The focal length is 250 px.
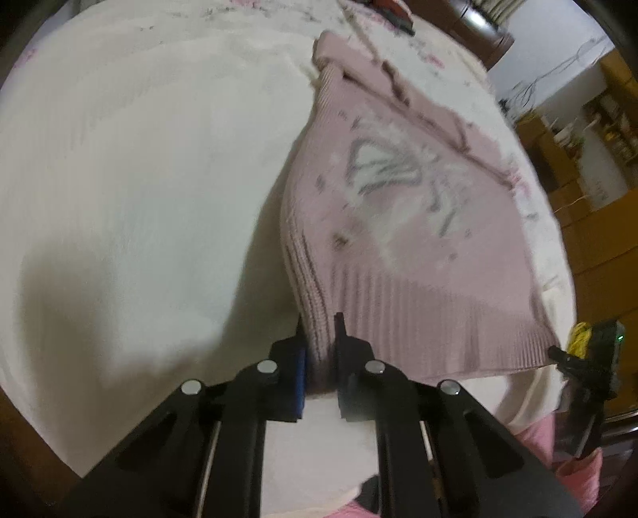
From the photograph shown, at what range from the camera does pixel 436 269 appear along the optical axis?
0.626 ft

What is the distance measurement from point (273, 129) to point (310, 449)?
0.224m

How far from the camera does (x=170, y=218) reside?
117mm

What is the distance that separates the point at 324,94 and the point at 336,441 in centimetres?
30.4

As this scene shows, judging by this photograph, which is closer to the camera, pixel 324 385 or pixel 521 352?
pixel 324 385

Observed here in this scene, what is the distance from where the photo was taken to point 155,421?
0.046 meters

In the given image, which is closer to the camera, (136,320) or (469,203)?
(136,320)

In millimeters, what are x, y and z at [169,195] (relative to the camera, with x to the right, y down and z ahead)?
(-88, -39, 119)

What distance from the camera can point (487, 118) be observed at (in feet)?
1.921

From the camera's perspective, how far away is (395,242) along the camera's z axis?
179 millimetres

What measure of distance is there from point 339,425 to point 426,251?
0.149 metres

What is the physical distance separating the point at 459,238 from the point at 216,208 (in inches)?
9.06

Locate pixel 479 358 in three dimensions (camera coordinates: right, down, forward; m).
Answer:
(0.150, 0.090, 0.183)

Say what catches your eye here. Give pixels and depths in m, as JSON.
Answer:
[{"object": "cream blanket", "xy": [139, 179], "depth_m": 0.112}, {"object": "small pink knitted sweater", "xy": [403, 222], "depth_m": 0.192}]

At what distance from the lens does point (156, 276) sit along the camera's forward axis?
0.106 m

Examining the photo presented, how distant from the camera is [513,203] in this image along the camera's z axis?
1.252 ft

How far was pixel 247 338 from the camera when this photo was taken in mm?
120

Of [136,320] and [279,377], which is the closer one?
[279,377]
